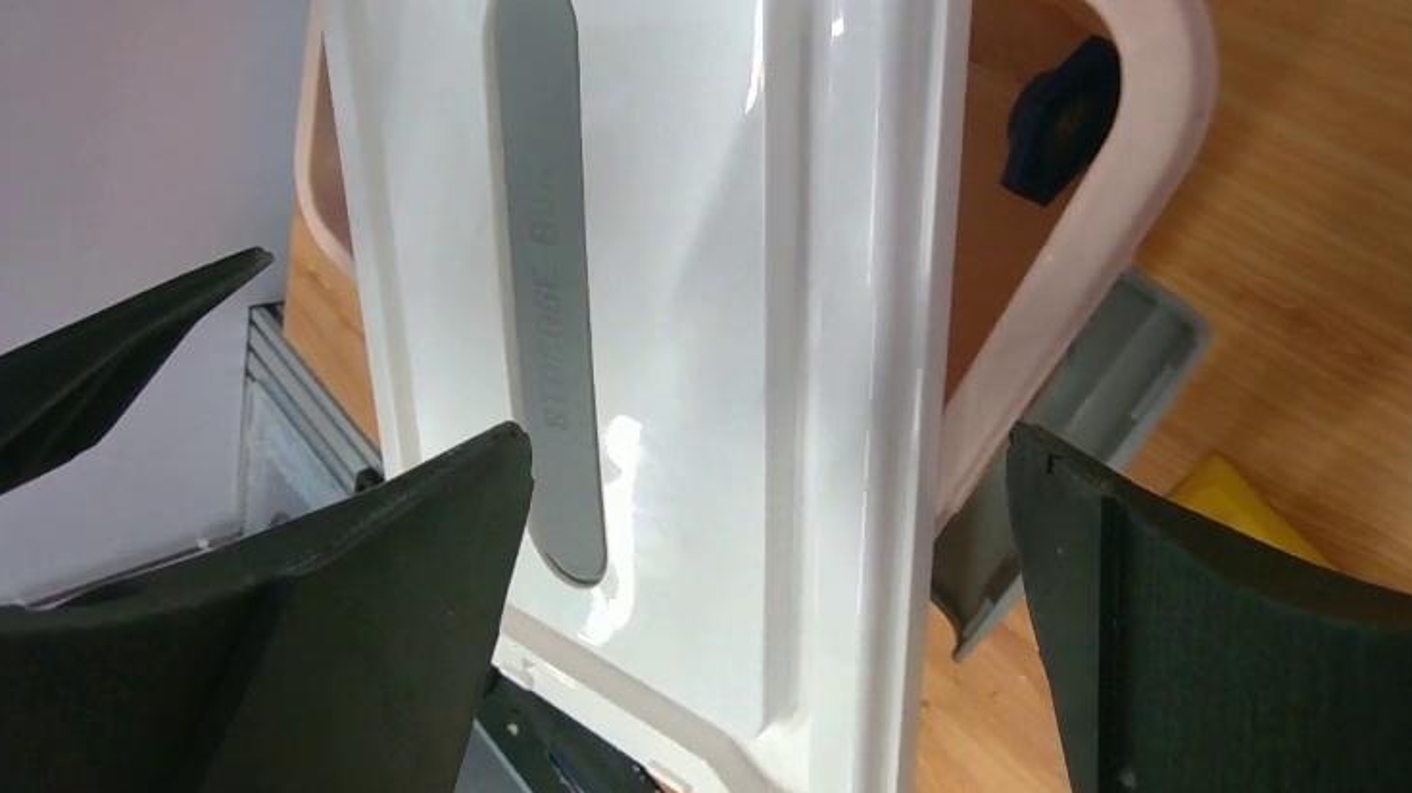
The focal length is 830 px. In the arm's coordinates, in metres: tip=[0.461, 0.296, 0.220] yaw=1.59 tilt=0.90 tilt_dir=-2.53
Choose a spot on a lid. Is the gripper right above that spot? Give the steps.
Lid: at (648, 64)
Where the gripper would land: (854, 408)
Error right in the image ≈ -0.053 m
Error up in the image ≈ 0.073 m
Image right, in the arm's axes = (cos(yaw), sin(yaw)) = (cos(1.59), sin(1.59)) = (-0.019, 1.000)
Image up, in the arm's axes = (-sin(yaw), cos(yaw)) = (-1.000, -0.019)
Move = error right * image right + error up * image up = -0.053 * (-0.019, 1.000) + 0.073 * (-1.000, -0.019) = (-0.072, -0.054) m
New position = tip + move = (0.461, 0.296) + (-0.072, -0.054) = (0.389, 0.242) m
Length of the move = sqrt((-0.072)^2 + (-0.054)^2) = 0.090 m
Lined up (within 0.02 m)? 0.090 >= 0.02, so no
